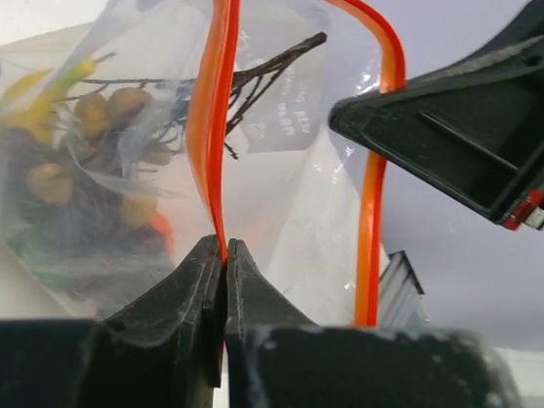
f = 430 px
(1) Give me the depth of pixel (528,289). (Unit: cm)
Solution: 76.1 cm
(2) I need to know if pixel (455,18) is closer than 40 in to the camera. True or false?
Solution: True
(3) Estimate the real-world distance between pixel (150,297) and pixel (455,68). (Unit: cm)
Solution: 16.9 cm
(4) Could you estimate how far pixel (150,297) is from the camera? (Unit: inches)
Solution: 3.5 in
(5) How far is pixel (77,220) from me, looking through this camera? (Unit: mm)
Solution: 310 mm
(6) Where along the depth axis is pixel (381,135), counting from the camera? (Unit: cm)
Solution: 18.9 cm
